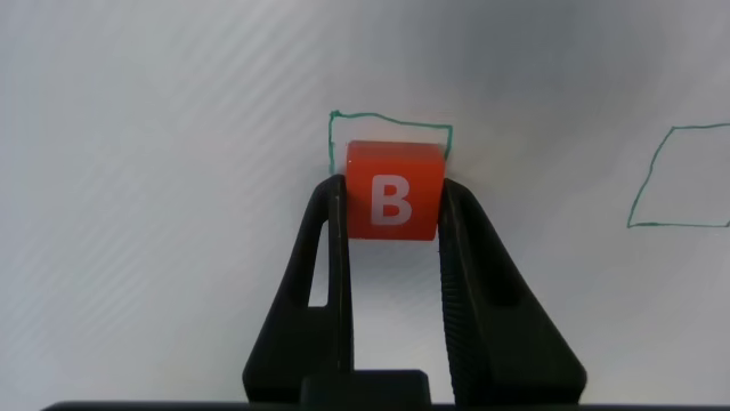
Input: Depth reading at the block at (396, 170)?
A) 194mm
B) 110mm
Output: B
Input: How wide must the gripper open to fit around the block at (396, 170)?
A) 29mm
B) 49mm
Output: A
